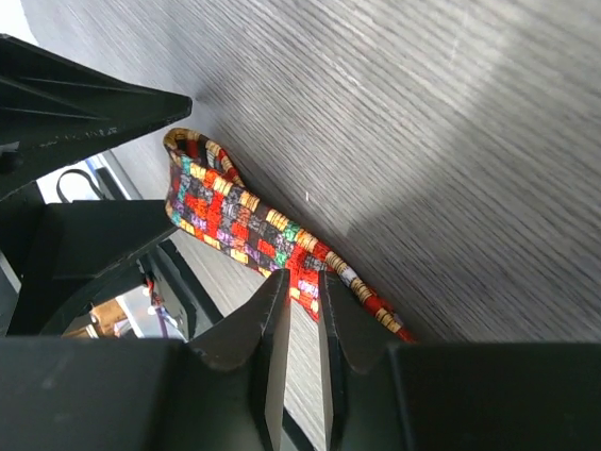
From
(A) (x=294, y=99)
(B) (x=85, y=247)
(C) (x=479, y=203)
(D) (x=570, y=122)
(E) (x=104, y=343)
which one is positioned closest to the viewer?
(E) (x=104, y=343)

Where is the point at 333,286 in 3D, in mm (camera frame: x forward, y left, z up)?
(121, -10, -18)

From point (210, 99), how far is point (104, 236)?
0.099 meters

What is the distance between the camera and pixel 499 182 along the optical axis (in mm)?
87

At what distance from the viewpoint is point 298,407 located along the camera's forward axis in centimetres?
25.3

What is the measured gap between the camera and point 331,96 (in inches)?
4.66

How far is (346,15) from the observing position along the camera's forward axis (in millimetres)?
102

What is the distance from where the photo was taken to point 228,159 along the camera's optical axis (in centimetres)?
18.2

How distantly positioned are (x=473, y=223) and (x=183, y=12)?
14.4 centimetres

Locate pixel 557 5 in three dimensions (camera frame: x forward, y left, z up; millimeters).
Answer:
(66, -42, 36)

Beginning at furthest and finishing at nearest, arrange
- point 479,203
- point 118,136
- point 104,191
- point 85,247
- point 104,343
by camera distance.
point 104,191 > point 85,247 > point 118,136 > point 479,203 > point 104,343

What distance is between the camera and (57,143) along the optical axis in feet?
0.492

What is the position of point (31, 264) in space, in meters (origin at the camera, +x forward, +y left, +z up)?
(0.208, 0.134, -0.019)

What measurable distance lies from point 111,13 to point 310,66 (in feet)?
0.594

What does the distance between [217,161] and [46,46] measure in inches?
15.22

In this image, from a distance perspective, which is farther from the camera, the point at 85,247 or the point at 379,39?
the point at 85,247

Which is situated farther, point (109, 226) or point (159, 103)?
point (109, 226)

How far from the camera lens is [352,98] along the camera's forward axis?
11.2cm

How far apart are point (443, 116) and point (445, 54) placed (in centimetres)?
1.3

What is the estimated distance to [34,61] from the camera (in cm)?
17.0

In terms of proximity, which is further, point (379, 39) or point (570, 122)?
point (379, 39)

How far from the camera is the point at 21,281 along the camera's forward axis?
0.660 feet
